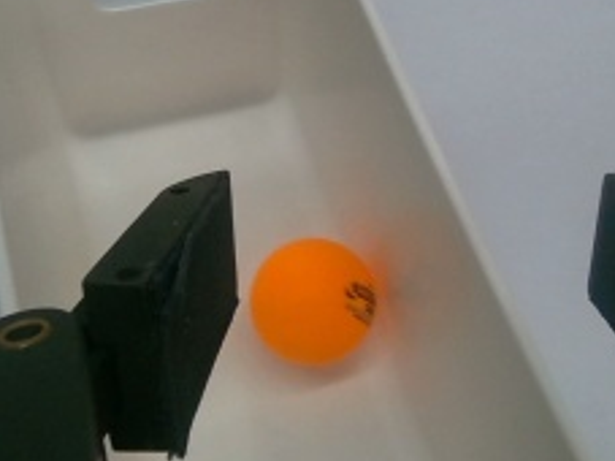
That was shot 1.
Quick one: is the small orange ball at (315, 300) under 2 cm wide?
no
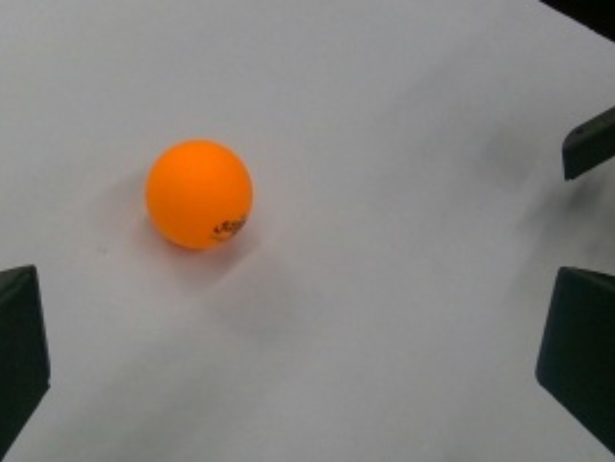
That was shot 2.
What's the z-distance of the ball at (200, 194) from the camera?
17.3 cm
